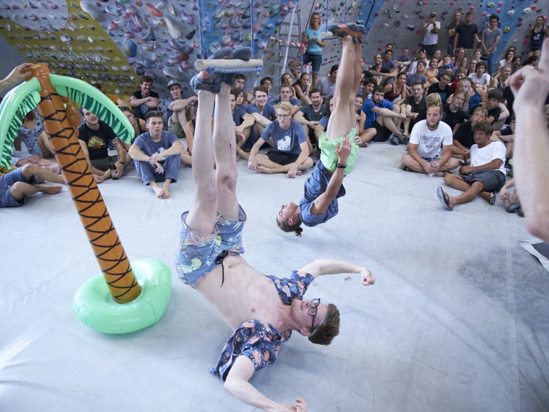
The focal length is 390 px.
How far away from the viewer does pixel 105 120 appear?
2014mm

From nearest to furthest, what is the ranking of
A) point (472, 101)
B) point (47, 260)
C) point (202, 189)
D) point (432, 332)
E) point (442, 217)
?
1. point (202, 189)
2. point (432, 332)
3. point (47, 260)
4. point (442, 217)
5. point (472, 101)

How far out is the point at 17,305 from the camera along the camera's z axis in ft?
8.31

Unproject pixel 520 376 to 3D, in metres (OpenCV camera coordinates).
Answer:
(1.35, 0.94, 2.16)

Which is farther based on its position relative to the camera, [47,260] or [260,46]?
[260,46]

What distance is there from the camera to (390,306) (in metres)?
2.65

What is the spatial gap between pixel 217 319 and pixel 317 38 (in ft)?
20.5

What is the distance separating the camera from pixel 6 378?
204cm

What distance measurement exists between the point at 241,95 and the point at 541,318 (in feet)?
13.7

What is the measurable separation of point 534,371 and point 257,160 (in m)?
3.49

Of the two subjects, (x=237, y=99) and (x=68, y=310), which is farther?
(x=237, y=99)

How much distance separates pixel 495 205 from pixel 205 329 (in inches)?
130

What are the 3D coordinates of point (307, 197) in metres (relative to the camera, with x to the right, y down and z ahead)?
(0.29, -0.07, 3.46)

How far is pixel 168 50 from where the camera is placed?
18.8 feet

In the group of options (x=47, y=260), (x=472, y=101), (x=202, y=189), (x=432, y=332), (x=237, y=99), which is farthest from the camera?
(x=472, y=101)

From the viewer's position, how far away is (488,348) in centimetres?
234

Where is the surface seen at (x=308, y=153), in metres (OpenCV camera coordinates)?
(0.42, -0.65, 4.82)

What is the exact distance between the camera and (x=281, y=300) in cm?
227

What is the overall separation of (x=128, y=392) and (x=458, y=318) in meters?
2.05

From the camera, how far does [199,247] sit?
2110 millimetres

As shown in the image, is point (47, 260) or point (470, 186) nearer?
point (47, 260)

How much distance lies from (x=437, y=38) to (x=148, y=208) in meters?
8.86

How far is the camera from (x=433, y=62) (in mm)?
8297
